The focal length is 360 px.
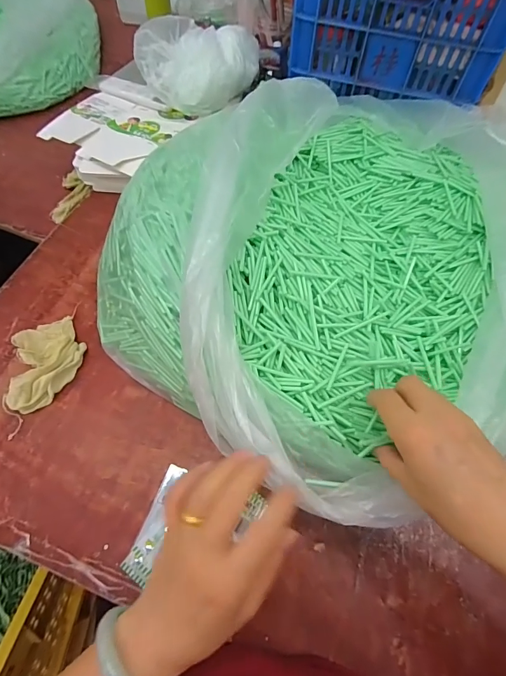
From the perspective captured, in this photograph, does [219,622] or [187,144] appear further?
[187,144]

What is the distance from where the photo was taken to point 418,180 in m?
0.452

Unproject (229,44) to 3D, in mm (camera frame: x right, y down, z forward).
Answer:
(-40, -489, 594)

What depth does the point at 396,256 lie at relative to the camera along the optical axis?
412 millimetres

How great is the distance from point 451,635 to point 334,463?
216mm

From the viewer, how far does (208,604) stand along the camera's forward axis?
22.6 cm

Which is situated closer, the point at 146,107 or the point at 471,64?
the point at 471,64

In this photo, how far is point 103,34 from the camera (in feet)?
3.162

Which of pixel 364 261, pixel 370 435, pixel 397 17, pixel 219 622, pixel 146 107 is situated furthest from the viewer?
pixel 146 107

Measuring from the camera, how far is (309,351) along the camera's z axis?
0.354 m

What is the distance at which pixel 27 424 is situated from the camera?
0.415 m

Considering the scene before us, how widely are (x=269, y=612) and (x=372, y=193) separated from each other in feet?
1.603

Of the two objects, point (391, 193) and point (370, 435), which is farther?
point (391, 193)

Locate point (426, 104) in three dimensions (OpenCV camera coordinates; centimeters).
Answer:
(24.3, -32.7, 49.8)

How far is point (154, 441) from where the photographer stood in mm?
418

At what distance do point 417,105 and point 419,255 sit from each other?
25.7cm

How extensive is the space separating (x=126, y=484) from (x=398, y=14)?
0.761 m

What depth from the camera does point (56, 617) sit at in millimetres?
506

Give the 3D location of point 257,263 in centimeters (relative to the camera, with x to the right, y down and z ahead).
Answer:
(0.4, -7.9, 37.8)

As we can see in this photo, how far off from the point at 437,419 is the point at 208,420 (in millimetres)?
174

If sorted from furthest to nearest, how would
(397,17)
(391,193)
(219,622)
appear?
1. (397,17)
2. (391,193)
3. (219,622)

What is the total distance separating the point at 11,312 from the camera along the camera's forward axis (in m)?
0.486

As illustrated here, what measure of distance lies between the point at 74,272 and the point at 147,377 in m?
0.224
